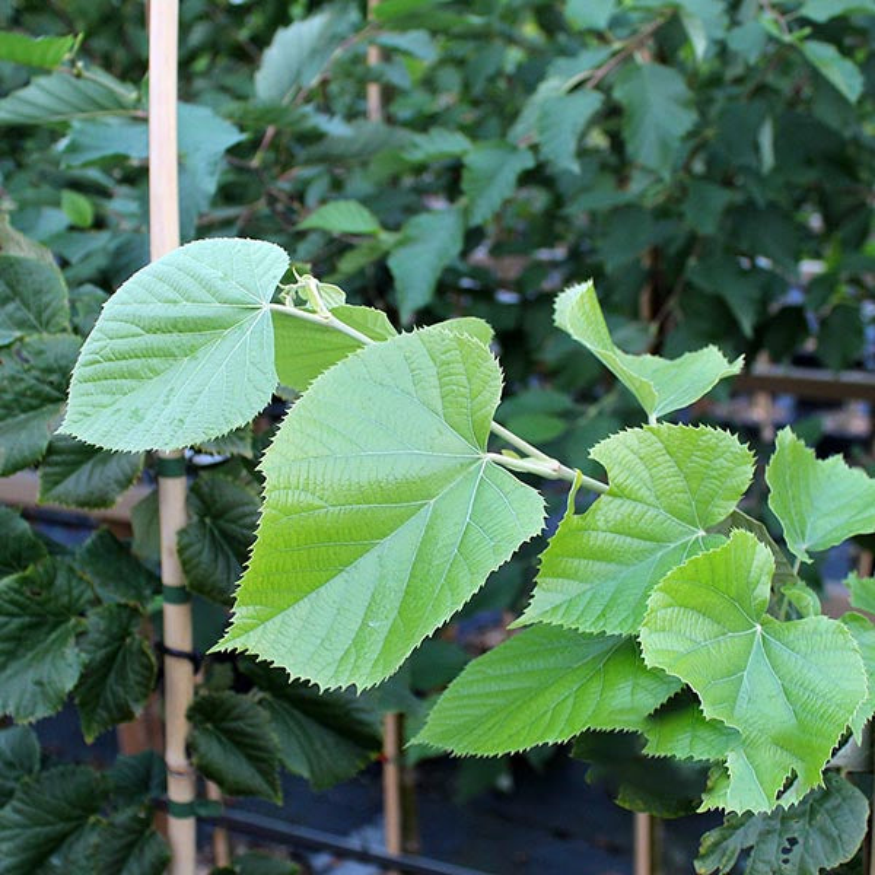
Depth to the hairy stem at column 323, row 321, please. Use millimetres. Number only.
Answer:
640
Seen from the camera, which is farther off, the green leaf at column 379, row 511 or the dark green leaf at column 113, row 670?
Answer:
dark green leaf
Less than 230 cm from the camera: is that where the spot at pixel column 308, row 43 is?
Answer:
Yes.
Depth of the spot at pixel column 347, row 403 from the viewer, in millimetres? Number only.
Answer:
600
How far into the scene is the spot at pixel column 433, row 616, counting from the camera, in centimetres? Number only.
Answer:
58.4
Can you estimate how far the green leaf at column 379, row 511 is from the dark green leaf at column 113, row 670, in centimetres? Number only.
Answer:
26.7
